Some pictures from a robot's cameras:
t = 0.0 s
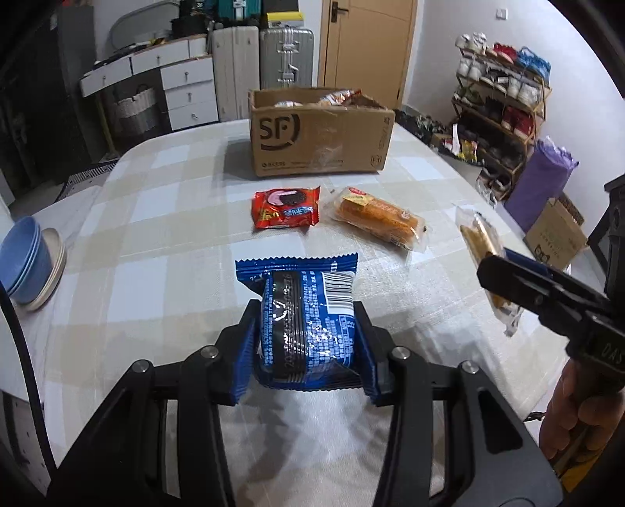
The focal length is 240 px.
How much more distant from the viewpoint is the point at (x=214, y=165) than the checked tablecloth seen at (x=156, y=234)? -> Roughly 12.2 cm farther from the camera.
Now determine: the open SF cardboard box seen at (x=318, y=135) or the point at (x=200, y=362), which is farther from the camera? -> The open SF cardboard box seen at (x=318, y=135) sits farther back.
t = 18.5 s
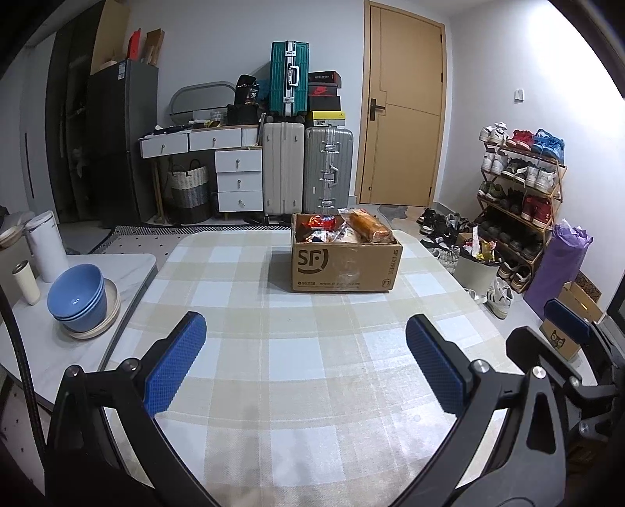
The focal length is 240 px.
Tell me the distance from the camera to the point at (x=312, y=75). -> Somewhere near 186.7 cm.
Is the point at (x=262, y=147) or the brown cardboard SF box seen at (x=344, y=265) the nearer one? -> The brown cardboard SF box seen at (x=344, y=265) is closer to the camera.
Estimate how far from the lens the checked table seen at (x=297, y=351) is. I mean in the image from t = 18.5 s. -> I'd estimate 40.5 cm.
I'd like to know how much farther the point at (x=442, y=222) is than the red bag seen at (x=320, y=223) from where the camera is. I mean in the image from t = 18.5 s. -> By about 163.1 cm.
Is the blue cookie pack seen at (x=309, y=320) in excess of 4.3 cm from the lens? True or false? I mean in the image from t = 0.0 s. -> True
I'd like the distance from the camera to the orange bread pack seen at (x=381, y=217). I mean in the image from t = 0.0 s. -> Somewhere near 29.1 cm.
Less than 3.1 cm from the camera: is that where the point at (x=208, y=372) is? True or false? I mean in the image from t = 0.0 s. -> False
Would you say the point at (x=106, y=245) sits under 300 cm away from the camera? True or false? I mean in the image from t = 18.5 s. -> True
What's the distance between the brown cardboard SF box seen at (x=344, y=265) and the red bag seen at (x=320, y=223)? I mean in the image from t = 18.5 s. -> My estimate is 15.5 cm.
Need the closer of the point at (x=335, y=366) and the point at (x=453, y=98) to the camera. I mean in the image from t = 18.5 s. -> The point at (x=335, y=366) sits closer.
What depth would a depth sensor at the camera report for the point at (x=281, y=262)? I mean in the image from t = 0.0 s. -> 11.4 cm, roughly.
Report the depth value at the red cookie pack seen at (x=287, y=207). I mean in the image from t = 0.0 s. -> Estimated at 30.5 cm.
